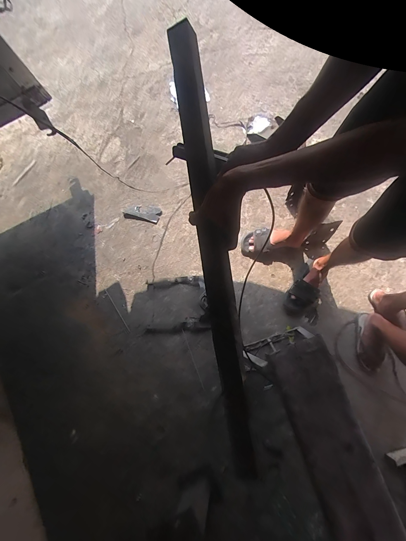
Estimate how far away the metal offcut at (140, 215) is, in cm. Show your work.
Edge pixels: (122, 210), (160, 218)
True span: about 19.6 cm
Apparent span = sqrt((160 - 122)^2 + (218 - 210)^2) = 39 px
Focal length: about 250 px
Distance from the camera = focal length * true span / apparent span = 250 * 19.6 / 39 = 125.6 cm
